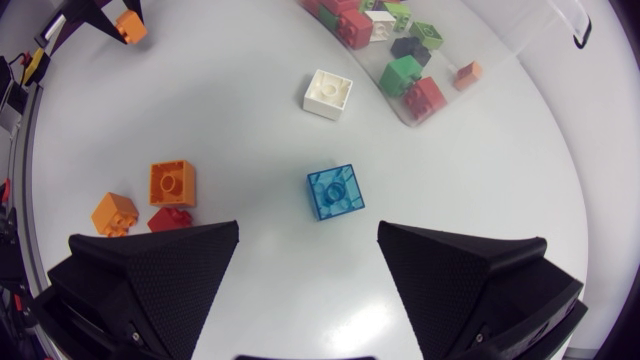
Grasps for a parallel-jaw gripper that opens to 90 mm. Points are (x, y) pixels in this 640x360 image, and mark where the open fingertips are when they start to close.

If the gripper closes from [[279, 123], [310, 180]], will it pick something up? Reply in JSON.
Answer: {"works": false, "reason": "finger_hits_object"}

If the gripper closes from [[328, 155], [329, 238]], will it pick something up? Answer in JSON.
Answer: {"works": true}

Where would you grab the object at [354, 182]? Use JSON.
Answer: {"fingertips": [[294, 204], [365, 186]]}

